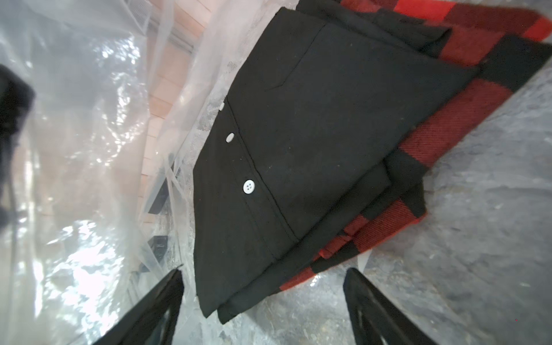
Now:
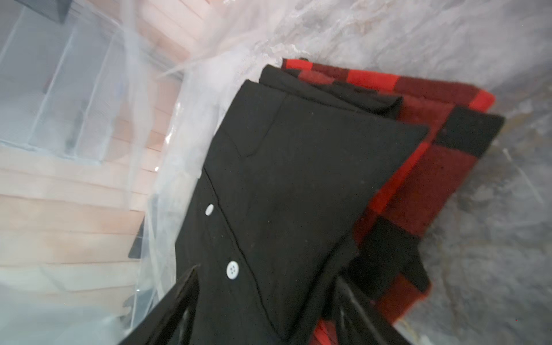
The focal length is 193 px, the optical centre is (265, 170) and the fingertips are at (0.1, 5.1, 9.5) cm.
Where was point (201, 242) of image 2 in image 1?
[219, 165]
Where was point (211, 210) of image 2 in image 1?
[231, 138]
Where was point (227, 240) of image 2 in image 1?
[245, 163]
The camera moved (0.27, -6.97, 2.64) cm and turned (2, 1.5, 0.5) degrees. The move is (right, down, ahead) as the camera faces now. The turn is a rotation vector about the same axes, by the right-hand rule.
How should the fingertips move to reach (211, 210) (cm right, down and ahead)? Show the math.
Match in image 1: (231, 138)
Lens distortion: small
Without the rotation = (231, 138) rotated by (-2, -1.5, -0.5) degrees = (226, 145)
Disparity in y = 145 - 210 = -65 px
Pixels from centre = 145 - 170 = -25 px
Depth = (focal length × move down - pixels from centre × move ahead) / disparity = (193 × (-6.97) - (-25) × 2.64) / (-65) = (-1345.21 - (-66)) / (-65) = -1279.21 / (-65) = 19.7 cm
Right of the camera ≈ -5.5 cm
Down from the camera ≈ 3.8 cm
From the fingertips = (right, down, depth) - fingertips = (-5.5, 3.8, 19.7) - (0.1, 5.1, 9.5) = (-5.6, -1.3, 10.2) cm
Between the fingers? no
